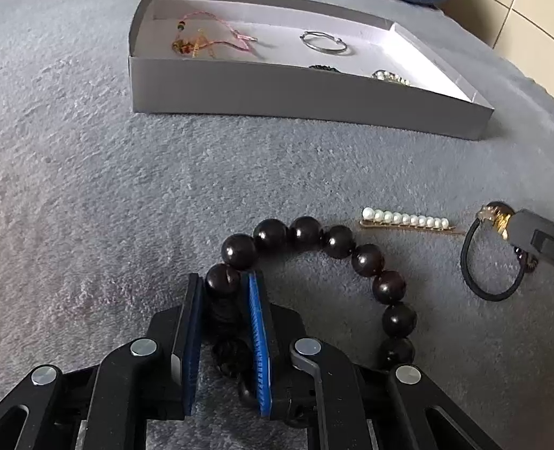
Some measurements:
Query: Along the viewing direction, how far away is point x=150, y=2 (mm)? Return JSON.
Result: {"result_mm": 242}
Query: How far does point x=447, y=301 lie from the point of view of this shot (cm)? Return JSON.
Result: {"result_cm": 14.0}
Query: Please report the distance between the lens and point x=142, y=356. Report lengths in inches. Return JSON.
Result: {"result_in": 2.8}
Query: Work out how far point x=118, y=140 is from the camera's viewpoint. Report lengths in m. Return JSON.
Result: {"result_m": 0.154}
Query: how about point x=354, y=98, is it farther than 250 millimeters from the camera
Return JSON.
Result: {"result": false}
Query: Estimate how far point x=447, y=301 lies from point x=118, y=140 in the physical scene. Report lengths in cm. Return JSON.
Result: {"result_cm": 18.5}
